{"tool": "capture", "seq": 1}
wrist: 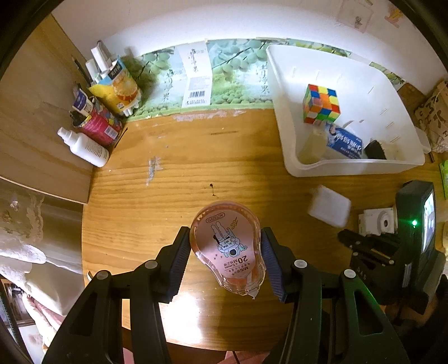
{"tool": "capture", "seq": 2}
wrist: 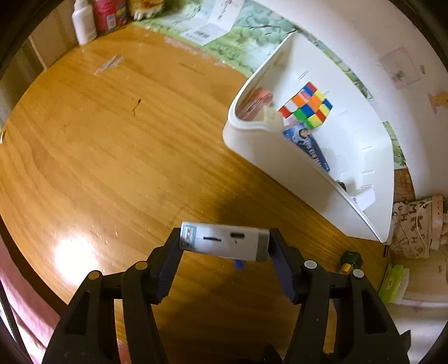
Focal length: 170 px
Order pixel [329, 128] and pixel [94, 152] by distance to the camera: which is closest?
pixel [94, 152]
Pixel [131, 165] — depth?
around 7.3 inches
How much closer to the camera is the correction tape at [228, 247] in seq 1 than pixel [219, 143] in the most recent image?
4.6 inches
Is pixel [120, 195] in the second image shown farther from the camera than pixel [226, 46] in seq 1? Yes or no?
no
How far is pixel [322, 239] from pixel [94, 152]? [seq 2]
around 14.7 inches
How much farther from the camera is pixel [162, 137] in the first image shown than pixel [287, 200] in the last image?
2.4 inches
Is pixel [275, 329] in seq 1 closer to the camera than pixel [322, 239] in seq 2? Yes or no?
yes
